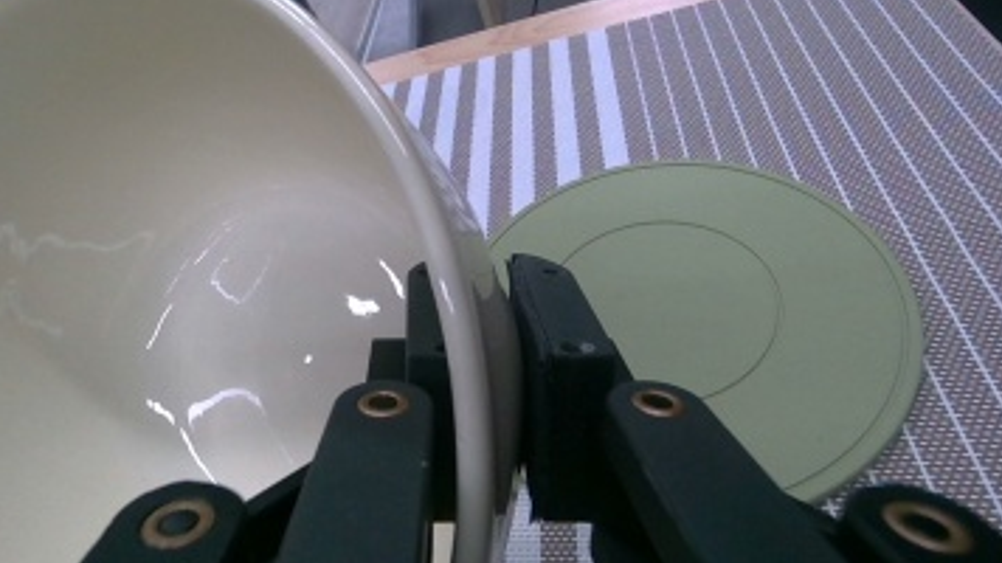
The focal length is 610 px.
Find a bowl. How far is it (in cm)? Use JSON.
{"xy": [153, 201], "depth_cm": 17.7}
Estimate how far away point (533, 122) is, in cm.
33.1
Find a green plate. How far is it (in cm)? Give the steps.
Position in the image: (750, 291)
Edge pixels: (592, 180), (904, 417)
Size in the image = sqrt((904 - 592)**2 + (417 - 180)**2) = 392 px
Physical size ~ 14.7 cm
Depth = focal length * physical size / size in the image = 610 * 14.7 / 392 = 22.9 cm
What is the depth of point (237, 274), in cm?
17.7
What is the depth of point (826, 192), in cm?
24.0
